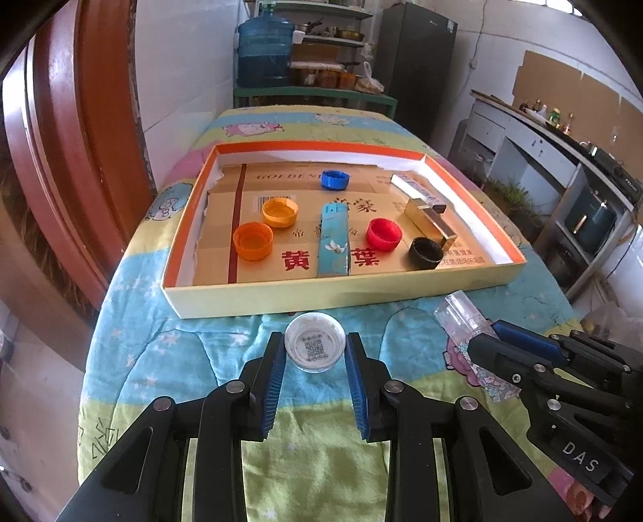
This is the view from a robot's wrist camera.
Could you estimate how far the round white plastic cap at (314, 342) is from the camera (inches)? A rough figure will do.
Looks like 5 inches.
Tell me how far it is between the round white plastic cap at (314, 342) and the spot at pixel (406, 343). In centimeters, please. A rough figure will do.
Just about 7 centimeters.
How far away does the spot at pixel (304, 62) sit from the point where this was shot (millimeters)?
Roughly 881 millimeters from the viewpoint.
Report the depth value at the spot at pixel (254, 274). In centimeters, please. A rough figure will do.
The depth is 17 centimeters.
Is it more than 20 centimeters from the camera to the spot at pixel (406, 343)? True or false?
False.
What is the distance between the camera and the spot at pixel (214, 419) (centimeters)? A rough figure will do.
Maybe 6 centimeters.
